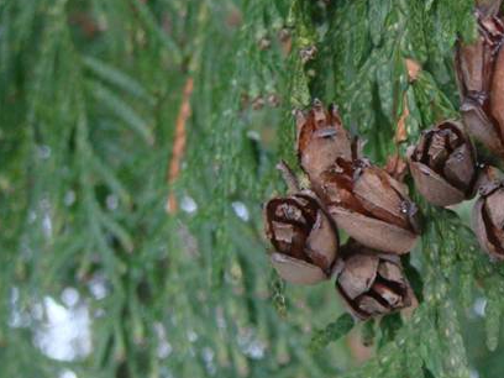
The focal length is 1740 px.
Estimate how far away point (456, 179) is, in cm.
16.4
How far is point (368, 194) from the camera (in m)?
0.167
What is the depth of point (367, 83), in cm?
18.2
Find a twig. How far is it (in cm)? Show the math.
Position in the image: (179, 143)
Edges: (169, 214), (190, 74)
Size in pixels = √((190 − 169)² + (214 − 74)²) = 142 px
Actual size ≈ 2.0 cm
Depth = focal length × actual size / size in pixels = 1740 × 2.0 / 142 = 24.5 cm
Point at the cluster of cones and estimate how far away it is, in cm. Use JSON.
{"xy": [447, 168], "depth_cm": 16.3}
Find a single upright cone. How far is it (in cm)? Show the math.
Position in the image: (493, 83)
Edges: (487, 1), (499, 155)
Size in pixels = √((499 − 487)² + (155 − 1)²) = 154 px
Actual size ≈ 1.4 cm
Depth = focal length × actual size / size in pixels = 1740 × 1.4 / 154 = 15.8 cm
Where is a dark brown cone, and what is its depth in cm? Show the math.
Position in the image: (369, 205)
Edges: (329, 169), (414, 245)
Size in pixels = √((414 − 329)² + (245 − 169)²) = 114 px
Actual size ≈ 1.1 cm
Depth = focal length × actual size / size in pixels = 1740 × 1.1 / 114 = 16.8 cm
